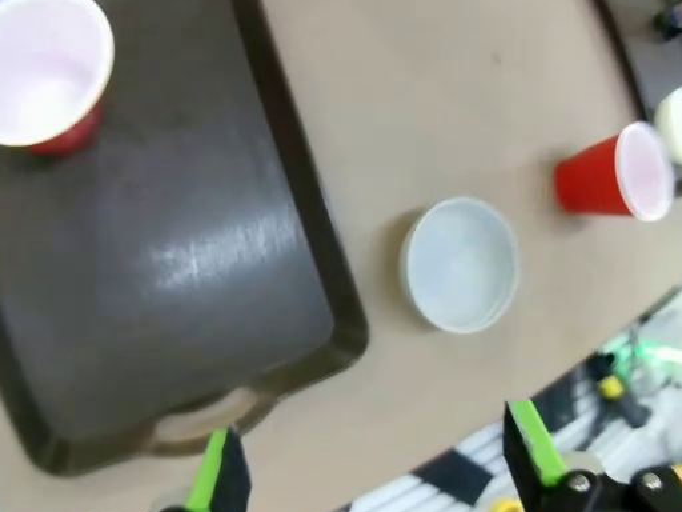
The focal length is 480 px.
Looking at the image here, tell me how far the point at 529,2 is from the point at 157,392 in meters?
0.571

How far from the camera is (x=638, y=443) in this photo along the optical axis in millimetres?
755

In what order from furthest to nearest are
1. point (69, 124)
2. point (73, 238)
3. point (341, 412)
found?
point (341, 412) → point (73, 238) → point (69, 124)

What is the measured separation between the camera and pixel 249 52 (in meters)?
0.365

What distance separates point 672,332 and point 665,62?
1.603 feet

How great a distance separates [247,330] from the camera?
0.366 metres

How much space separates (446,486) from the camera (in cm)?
58.7

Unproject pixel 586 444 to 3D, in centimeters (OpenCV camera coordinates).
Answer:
(40.8, 31.9, 69.4)

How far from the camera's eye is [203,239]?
35.4cm

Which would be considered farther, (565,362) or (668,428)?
(668,428)

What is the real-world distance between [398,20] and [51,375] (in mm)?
432

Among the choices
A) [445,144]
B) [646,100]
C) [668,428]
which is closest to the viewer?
[445,144]

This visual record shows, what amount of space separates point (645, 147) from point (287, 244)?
1.188 feet

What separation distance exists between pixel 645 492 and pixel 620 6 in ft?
2.418

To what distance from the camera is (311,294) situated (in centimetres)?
38.6

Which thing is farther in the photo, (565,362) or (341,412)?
(565,362)

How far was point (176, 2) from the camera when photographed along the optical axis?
1.131 feet

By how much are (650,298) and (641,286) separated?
31 millimetres

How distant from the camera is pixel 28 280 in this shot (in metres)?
0.303

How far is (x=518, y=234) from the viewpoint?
0.470 m

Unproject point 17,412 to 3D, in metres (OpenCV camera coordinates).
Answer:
(-0.233, 0.115, 0.282)

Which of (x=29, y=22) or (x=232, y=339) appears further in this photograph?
(x=232, y=339)

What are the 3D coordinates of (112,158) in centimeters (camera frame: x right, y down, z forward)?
(-17.0, -7.2, 32.8)
